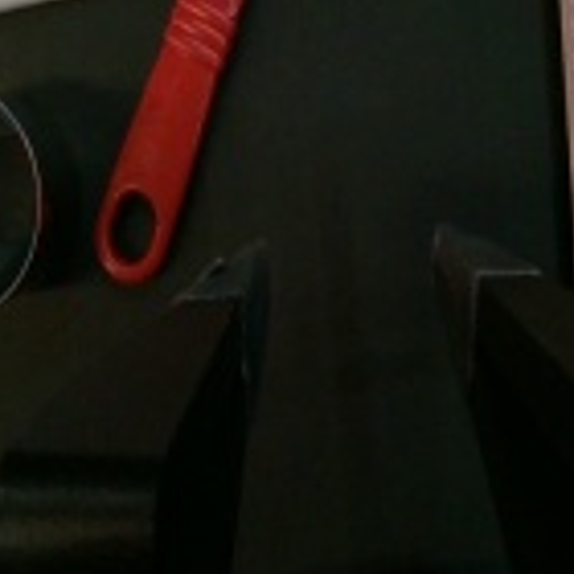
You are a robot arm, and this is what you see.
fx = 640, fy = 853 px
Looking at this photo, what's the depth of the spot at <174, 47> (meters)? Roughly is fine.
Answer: 0.21 meters.
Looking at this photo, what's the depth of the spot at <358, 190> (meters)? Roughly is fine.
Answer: 0.22 meters.
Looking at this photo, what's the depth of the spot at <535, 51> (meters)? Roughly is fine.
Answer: 0.21 meters.
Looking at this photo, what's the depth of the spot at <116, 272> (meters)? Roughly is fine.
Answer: 0.22 meters.
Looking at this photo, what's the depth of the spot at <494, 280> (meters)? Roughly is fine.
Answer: 0.11 meters.
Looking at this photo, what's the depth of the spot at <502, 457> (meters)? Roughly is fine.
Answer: 0.12 meters.
